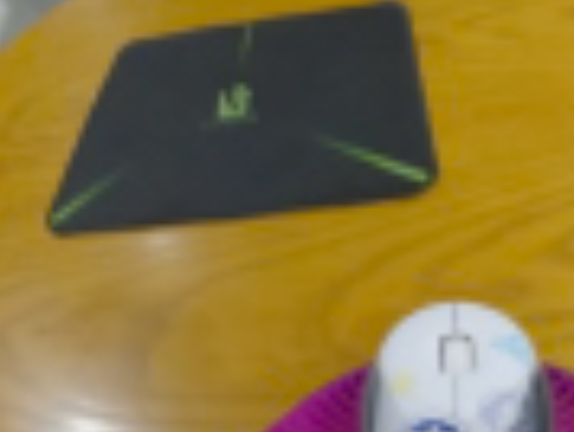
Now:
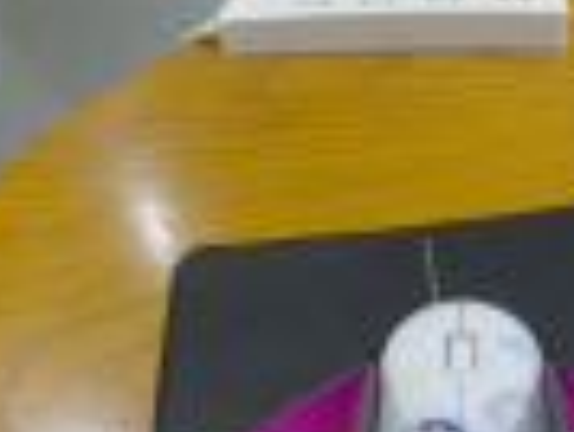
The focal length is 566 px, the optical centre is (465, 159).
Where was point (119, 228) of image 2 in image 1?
[96, 44]
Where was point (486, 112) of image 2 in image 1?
out of view
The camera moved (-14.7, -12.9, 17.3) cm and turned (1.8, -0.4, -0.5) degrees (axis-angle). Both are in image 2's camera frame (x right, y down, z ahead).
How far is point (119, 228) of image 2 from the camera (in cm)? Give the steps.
Match in image 1: (96, 44)
Lens distortion: too large to triangulate
Estimated depth ≈ 25.3 cm
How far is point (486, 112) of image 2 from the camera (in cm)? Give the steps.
Match in image 1: out of view, so can't triangulate
Estimated depth ≈ 32.1 cm
